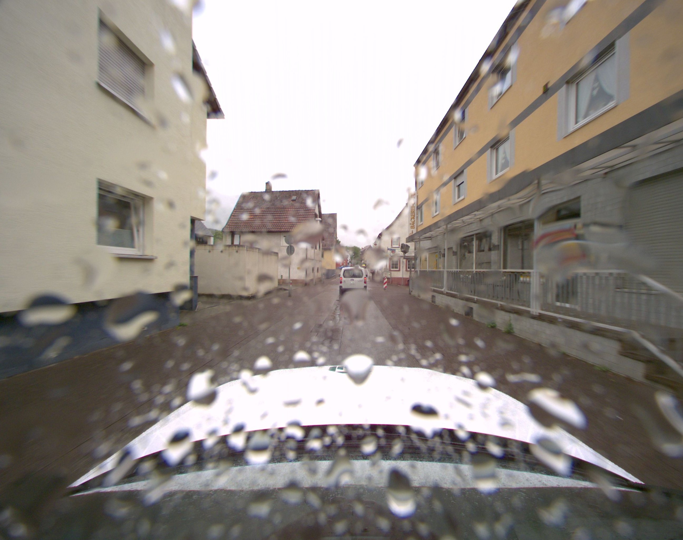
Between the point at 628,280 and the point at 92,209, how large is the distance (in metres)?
9.60

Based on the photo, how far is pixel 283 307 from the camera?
10376mm

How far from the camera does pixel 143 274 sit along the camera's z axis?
5152 mm

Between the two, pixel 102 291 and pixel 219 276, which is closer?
pixel 102 291

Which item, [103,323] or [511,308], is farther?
[511,308]

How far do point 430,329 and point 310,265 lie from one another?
1916 cm

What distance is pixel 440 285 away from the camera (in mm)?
10606

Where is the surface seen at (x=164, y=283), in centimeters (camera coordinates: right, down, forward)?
(-410, 33, 578)

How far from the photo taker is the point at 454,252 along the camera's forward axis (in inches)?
508

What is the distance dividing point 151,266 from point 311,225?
763 inches

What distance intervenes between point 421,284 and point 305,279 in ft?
43.5

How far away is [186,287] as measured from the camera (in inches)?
256

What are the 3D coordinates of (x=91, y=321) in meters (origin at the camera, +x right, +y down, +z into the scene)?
(-4.28, 0.87, 4.30)

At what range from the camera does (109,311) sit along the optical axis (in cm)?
460

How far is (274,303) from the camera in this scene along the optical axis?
1145 centimetres

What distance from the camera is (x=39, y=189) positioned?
3478 mm

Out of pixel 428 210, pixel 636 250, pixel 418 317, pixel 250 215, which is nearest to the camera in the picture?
pixel 636 250

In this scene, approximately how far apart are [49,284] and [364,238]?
61.2 feet

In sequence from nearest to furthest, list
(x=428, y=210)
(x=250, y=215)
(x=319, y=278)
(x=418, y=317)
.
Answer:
1. (x=418, y=317)
2. (x=428, y=210)
3. (x=250, y=215)
4. (x=319, y=278)

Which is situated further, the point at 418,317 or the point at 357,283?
the point at 357,283

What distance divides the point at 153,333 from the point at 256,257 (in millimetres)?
8511

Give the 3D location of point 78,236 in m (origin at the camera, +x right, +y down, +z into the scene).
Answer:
(-4.15, -0.48, 3.96)

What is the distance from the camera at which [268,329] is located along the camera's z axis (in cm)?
671
